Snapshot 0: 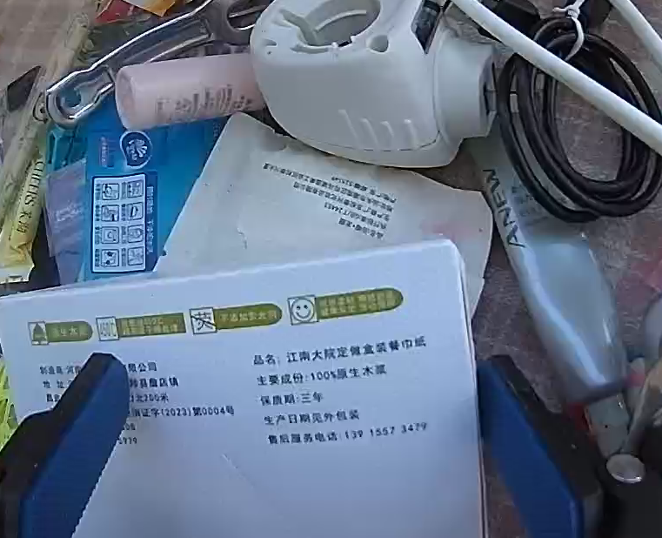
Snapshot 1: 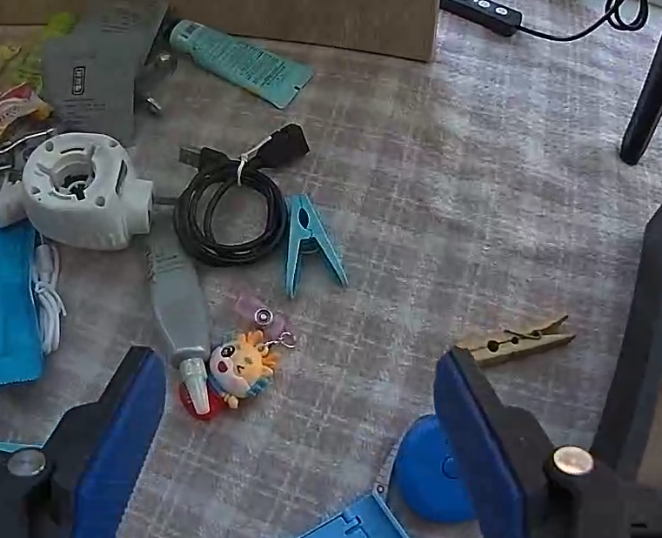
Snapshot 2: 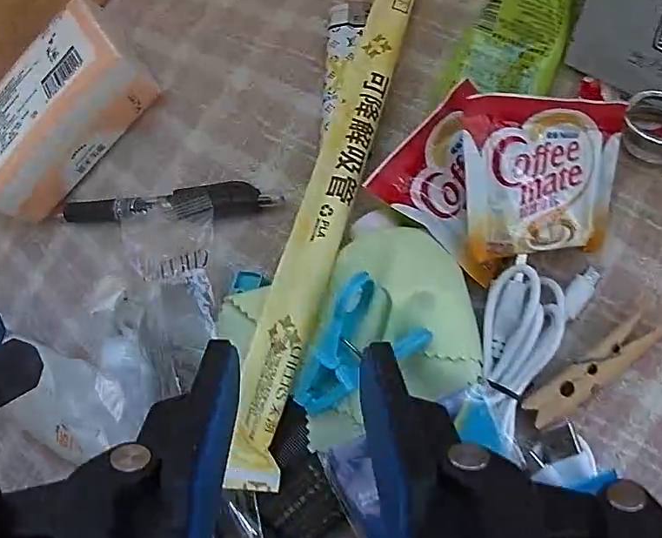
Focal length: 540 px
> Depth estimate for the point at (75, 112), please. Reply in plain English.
Maybe 24.1 centimetres.
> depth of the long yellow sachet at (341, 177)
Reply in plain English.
It's roughly 20.3 centimetres from the lens.
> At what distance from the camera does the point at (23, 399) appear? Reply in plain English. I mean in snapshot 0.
It's roughly 12.6 centimetres from the lens.
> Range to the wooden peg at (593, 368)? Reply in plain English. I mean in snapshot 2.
It's roughly 17.1 centimetres from the lens.
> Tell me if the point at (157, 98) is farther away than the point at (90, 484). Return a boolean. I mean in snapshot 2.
True
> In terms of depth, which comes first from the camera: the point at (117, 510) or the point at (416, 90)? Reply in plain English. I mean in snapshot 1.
The nearer one is the point at (117, 510).
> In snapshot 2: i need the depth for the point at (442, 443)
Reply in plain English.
About 8.9 centimetres from the camera.
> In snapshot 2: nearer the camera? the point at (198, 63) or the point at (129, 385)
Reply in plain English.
The point at (129, 385) is closest.
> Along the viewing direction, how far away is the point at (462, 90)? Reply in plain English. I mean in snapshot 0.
13.3 centimetres from the camera.
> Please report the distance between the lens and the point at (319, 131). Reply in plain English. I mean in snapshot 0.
14.9 centimetres.
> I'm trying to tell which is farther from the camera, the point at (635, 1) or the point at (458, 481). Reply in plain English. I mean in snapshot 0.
Farther: the point at (635, 1)
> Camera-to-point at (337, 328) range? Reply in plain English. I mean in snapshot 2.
17.7 centimetres, roughly.
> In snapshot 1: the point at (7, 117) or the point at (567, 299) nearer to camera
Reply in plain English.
It's the point at (567, 299).
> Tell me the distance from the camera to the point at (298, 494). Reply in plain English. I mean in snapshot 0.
It's 11.7 centimetres away.
